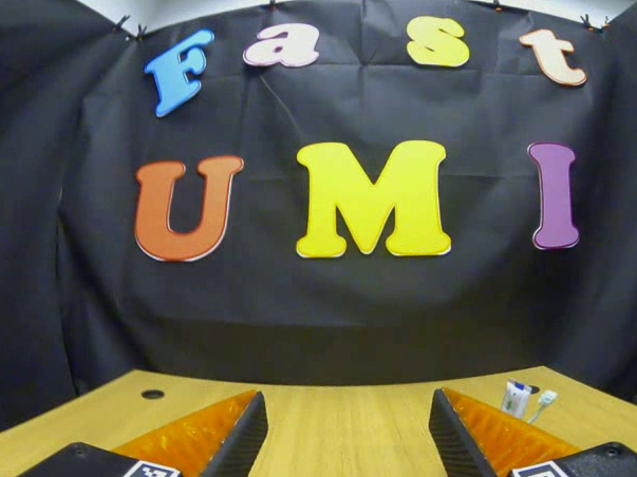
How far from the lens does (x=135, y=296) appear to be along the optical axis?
0.686 metres

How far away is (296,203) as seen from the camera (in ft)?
2.271

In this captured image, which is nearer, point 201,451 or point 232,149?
point 201,451

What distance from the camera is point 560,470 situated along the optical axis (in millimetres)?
51

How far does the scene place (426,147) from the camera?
0.680m

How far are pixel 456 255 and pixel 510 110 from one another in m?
0.451

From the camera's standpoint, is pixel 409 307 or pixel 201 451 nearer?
pixel 201 451

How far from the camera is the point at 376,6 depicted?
2.404ft

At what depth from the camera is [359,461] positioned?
1.097 feet

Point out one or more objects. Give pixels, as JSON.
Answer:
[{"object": "tube", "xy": [519, 399]}]

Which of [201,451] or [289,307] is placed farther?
[289,307]

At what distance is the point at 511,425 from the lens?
0.090 m

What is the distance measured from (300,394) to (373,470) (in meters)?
0.303

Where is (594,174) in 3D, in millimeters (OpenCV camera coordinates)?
(698, -204, 642)

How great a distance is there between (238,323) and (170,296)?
169 mm

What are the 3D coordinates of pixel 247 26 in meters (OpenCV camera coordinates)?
(-0.218, -0.672, 0.757)

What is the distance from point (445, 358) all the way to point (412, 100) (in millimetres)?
661

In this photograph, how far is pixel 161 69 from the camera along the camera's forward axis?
2.478ft
